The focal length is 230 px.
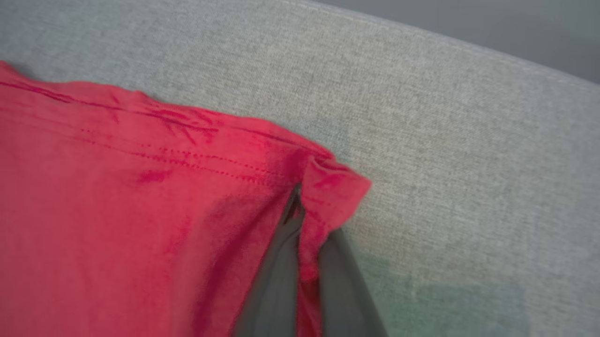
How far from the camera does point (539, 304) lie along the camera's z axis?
87mm
